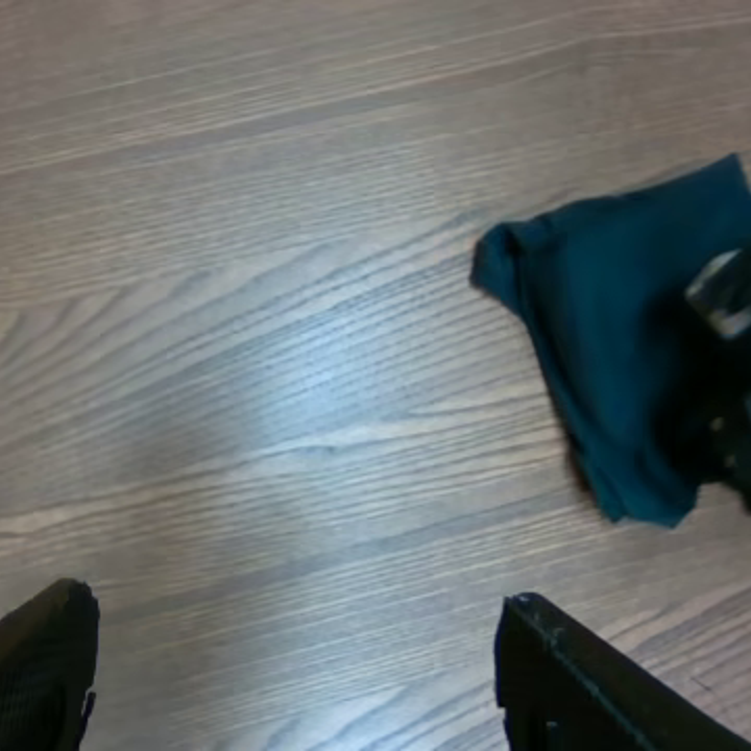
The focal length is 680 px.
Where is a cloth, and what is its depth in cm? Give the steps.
Pixel: (589, 268)
Edge pixels: (602, 198), (694, 502)
Span in the image = √((694 − 602)² + (502 − 198)²) = 318 px
Actual span ≈ 20.6 cm
Distance = focal length × actual span / span in the image = 680 × 20.6 / 318 = 44.1 cm
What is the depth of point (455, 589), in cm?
42.8
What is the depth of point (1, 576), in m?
0.41
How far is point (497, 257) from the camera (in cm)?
44.8
